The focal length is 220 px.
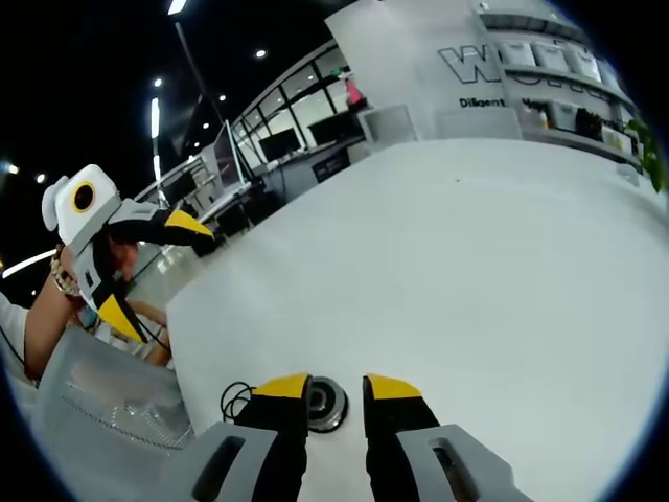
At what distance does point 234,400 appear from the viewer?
17.4 cm

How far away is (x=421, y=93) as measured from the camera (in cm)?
149.7

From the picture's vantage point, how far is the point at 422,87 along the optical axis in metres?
1.458

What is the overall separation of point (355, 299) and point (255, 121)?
4.707 metres

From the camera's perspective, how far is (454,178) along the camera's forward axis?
411mm

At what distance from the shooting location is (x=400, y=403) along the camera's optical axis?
7.0cm

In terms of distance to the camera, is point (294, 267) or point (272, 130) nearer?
point (294, 267)

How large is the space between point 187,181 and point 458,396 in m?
3.813

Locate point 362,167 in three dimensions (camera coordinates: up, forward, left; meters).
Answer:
(0.354, 0.740, -0.090)

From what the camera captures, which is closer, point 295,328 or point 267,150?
point 295,328

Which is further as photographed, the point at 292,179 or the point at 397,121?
the point at 292,179

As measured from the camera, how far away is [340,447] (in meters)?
0.119

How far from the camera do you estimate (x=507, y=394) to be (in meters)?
0.101

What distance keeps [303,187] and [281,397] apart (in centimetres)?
222.7

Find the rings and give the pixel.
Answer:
[235,396]

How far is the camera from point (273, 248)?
0.429 meters

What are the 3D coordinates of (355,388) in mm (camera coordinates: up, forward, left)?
(-97, 156, -15)

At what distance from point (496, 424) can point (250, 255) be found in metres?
0.478

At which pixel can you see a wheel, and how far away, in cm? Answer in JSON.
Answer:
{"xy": [325, 403], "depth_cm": 13.3}
